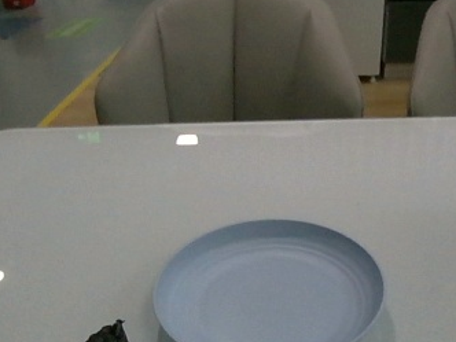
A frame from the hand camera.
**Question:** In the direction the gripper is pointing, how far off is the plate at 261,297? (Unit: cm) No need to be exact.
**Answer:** About 30 centimetres.

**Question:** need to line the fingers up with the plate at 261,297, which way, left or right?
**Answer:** Left.

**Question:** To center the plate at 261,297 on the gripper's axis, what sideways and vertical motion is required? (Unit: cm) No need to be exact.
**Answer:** 3 centimetres to the left and 25 centimetres down.

